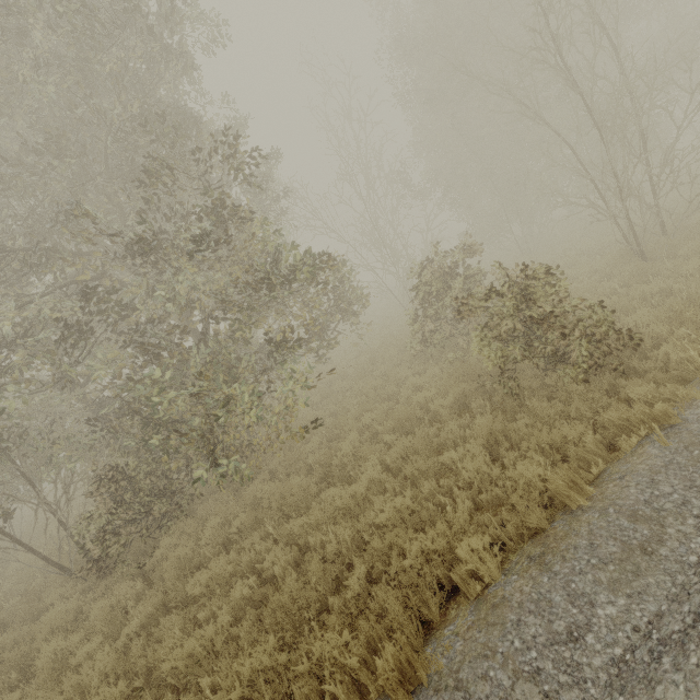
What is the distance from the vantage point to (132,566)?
764 centimetres

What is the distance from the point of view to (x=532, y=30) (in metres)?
8.20

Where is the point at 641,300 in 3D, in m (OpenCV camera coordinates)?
(6.65, -1.13, 7.98)

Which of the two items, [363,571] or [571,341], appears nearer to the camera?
[363,571]

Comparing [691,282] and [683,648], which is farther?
[691,282]

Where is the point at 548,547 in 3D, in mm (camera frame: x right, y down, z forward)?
(2018, 2007, 3559)

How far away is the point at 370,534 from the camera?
5.23 metres

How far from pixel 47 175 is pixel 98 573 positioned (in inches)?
375

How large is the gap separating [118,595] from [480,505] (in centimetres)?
695

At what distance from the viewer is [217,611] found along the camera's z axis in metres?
4.95

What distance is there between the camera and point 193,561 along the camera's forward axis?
677cm

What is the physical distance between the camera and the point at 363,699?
3.30 m

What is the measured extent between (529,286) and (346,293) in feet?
23.3

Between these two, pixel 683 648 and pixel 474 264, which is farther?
pixel 474 264

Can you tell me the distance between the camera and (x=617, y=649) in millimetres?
2518

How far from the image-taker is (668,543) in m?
2.97

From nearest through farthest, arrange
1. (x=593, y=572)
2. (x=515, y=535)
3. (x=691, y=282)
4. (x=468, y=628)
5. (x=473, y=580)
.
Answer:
1. (x=593, y=572)
2. (x=468, y=628)
3. (x=473, y=580)
4. (x=515, y=535)
5. (x=691, y=282)

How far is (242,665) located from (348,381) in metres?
9.00

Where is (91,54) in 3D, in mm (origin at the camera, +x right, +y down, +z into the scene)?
(-5107, -5841, 6910)

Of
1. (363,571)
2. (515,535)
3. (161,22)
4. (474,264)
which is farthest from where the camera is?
(474,264)

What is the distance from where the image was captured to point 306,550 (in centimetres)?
590

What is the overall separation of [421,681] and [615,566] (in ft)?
6.35

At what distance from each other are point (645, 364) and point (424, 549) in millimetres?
4873
